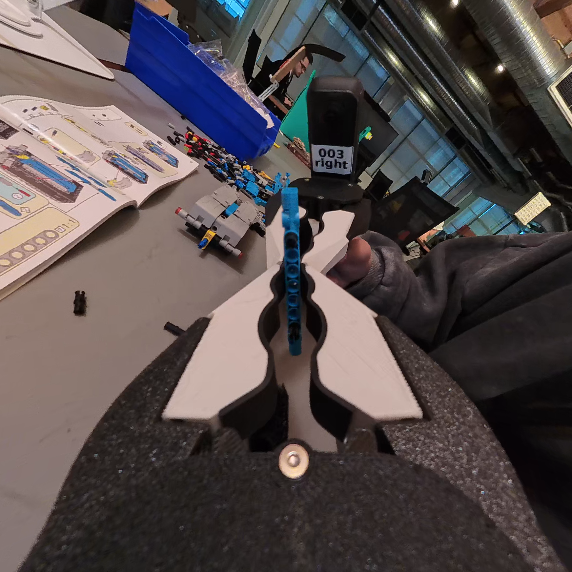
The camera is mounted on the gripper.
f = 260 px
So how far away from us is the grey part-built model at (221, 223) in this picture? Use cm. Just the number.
27.8
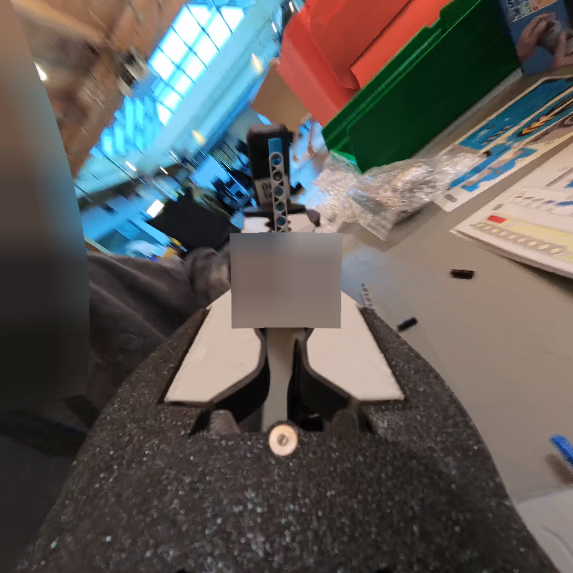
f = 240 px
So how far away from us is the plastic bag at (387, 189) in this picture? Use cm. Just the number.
27.7
